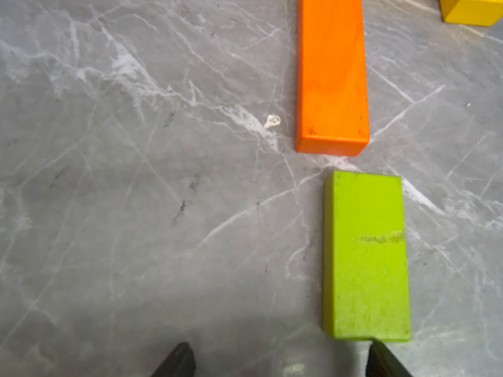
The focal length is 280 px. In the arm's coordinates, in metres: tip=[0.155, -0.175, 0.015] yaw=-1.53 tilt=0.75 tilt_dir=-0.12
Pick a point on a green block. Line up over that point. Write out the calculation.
Green block: at (365, 258)
Spot straight below the gripper: (280, 351)
Gap right in the picture ≈ 0.029 m
Gap up in the picture ≈ 0.031 m
Picture right, in the arm's axes = (cos(yaw), sin(yaw)) = (cos(-1.53), sin(-1.53)) = (0.041, -0.999)
Picture up, in the arm's axes = (-sin(yaw), cos(yaw)) = (0.999, 0.041)
Move = gap right · picture right + gap up · picture up = 0.029 · (0.041, -0.999) + 0.031 · (0.999, 0.041) = (0.032, -0.028) m
Goal = tip + move = (0.155, -0.175) + (0.032, -0.028) = (0.187, -0.203) m
Distance to move = √(0.032² + (-0.028)²) = 0.043 m
Lined up before moving (within 0.02 m)? 0.043 ≥ 0.02, so no
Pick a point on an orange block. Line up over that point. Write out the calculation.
Orange block: at (331, 58)
Spot straight below the gripper: (280, 351)
Gap right in the picture ≈ 0.021 m
Gap up in the picture ≈ 0.110 m
Picture right, in the arm's axes = (cos(yaw), sin(yaw)) = (cos(-1.53), sin(-1.53)) = (0.041, -0.999)
Picture up, in the arm's axes = (-sin(yaw), cos(yaw)) = (0.999, 0.041)
Move = gap right · picture right + gap up · picture up = 0.021 · (0.041, -0.999) + 0.110 · (0.999, 0.041) = (0.111, -0.016) m
Goal = tip + move = (0.155, -0.175) + (0.111, -0.016) = (0.266, -0.191) m
Distance to move = √(0.111² + (-0.016)²) = 0.112 m
Lined up before moving (within 0.02 m)? 0.112 ≥ 0.02, so no
